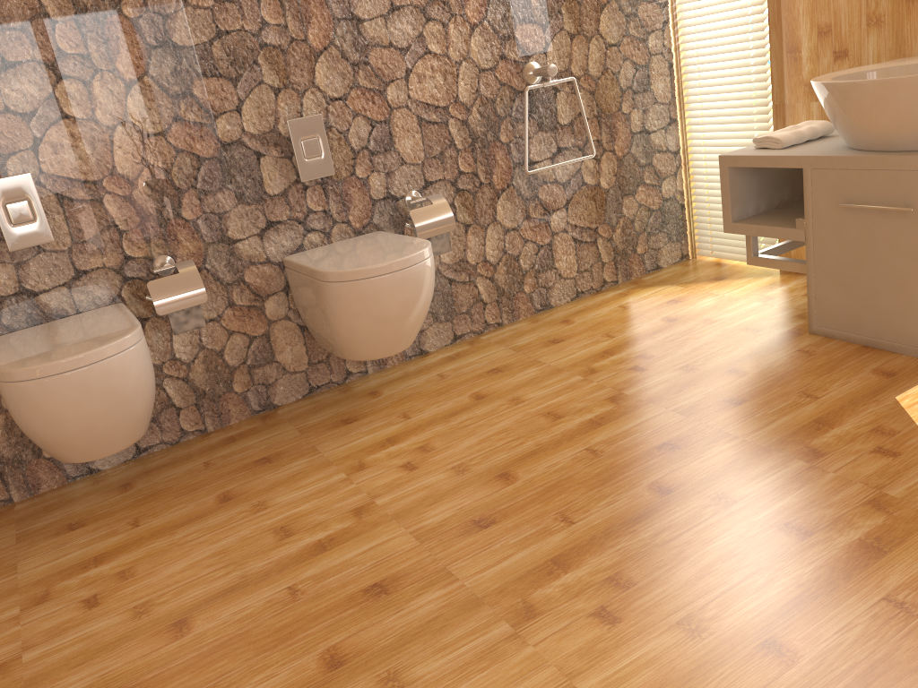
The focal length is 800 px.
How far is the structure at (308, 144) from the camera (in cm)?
261.1
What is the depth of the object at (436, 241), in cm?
279.0
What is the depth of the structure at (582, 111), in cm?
296.7
